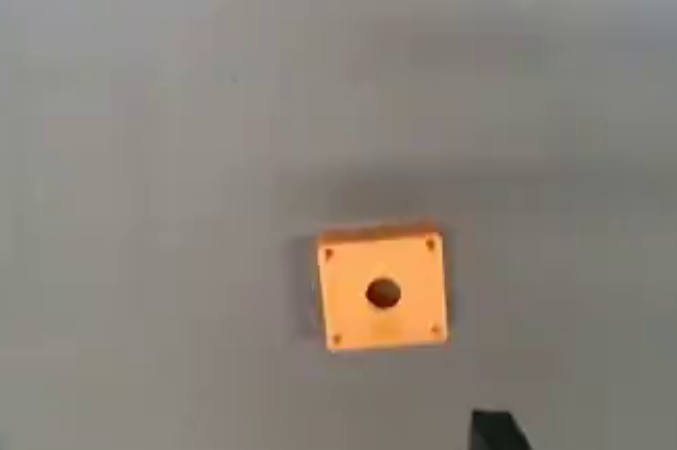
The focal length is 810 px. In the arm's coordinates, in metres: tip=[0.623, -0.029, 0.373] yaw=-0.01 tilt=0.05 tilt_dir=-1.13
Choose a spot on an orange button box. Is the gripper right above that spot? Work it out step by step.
Orange button box: at (383, 291)
Going straight down, the gripper lands at: (265, 142)
Gap right in the picture ~ 0.075 m
Gap up in the picture ~ -0.093 m
Picture right, in the arm's axes = (cos(yaw), sin(yaw)) = (cos(-0.01), sin(-0.01)) = (1.000, -0.010)
Picture up, in the arm's axes = (-sin(yaw), cos(yaw)) = (0.010, 1.000)
Move = gap right * picture right + gap up * picture up = 0.075 * (1.000, -0.010) + (-0.093) * (0.010, 1.000) = (0.074, -0.094) m
Target = tip + move = (0.623, -0.029) + (0.074, -0.094) = (0.697, -0.123) m
Length of the move = sqrt(0.074**2 + (-0.094)**2) = 0.120 m
Lined up (within 0.02 m)? 0.120 >= 0.02, so no
